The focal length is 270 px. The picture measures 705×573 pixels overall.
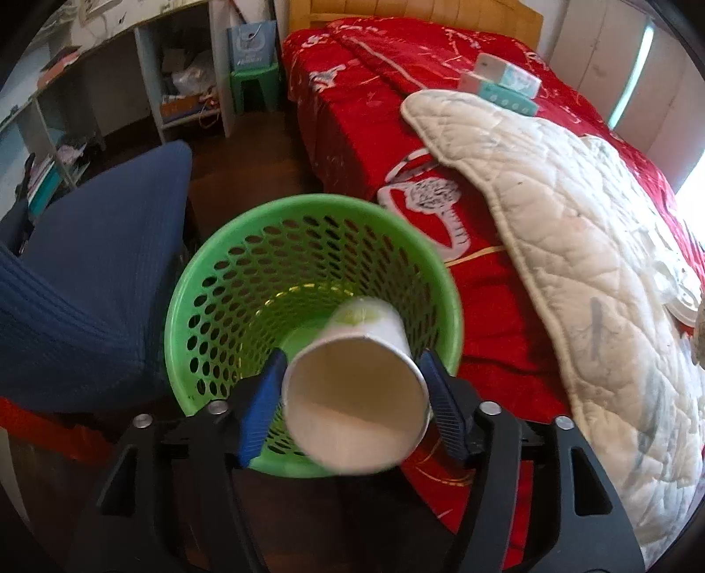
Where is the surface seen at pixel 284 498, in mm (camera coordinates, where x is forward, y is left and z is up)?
(470, 162, -492)

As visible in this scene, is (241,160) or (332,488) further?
(241,160)

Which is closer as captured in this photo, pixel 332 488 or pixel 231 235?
pixel 231 235

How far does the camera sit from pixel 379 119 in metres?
0.397

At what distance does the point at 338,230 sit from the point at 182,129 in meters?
1.386

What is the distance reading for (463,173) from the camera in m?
0.257

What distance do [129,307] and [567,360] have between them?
40.6 centimetres

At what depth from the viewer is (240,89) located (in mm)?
1088

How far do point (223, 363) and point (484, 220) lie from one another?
33.6 cm

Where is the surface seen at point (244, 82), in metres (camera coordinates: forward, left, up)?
(1.079, 0.595, 1.093)

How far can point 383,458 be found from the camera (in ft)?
0.324

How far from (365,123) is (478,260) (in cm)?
31.1

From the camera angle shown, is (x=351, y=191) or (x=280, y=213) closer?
(x=280, y=213)

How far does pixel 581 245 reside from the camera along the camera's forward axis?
173 millimetres

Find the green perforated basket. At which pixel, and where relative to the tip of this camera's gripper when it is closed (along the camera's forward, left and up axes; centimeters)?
(220, 273), offset (13.8, 14.4, 4.7)

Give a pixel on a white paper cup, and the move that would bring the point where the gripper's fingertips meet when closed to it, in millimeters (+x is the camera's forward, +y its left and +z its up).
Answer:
(357,410), offset (-26, -1, -17)

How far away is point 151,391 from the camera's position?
0.742ft

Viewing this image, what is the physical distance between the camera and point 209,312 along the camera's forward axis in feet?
0.891

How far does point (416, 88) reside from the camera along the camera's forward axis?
387 millimetres
